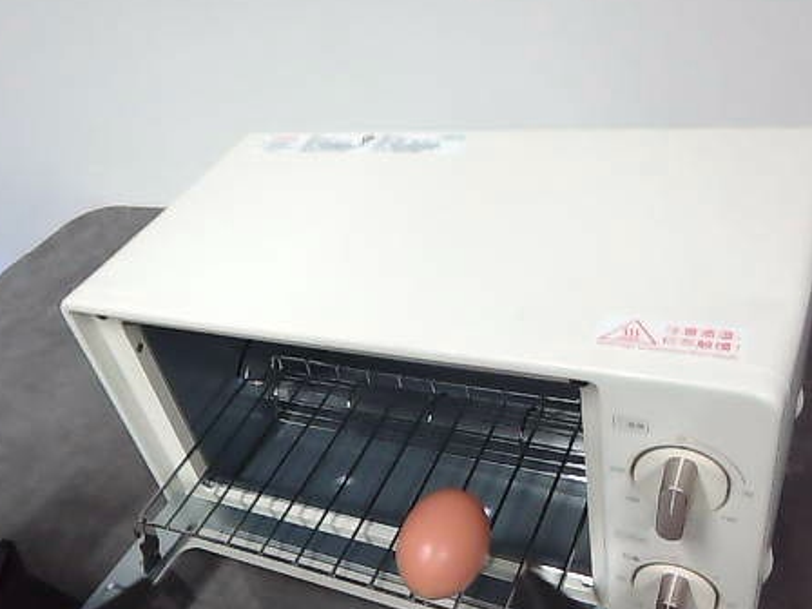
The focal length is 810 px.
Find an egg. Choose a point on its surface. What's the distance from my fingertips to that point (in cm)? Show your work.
Where the fingertips would meet: at (341, 601), depth ≈ 12.3 cm
Egg: at (444, 542), depth ≈ 39.3 cm
Ahead = object depth − fingertip depth = 39.3 − 12.3 = 27.0 cm
Right of the fingertips ≈ 5.2 cm
Down from the fingertips ≈ 3.7 cm
Distance = √(ahead² + right² + down²) = √(27.0² + 5.2² + 3.7²) = 27.7 cm
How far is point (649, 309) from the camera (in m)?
0.333
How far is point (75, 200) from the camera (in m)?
1.027
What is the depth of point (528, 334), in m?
0.338
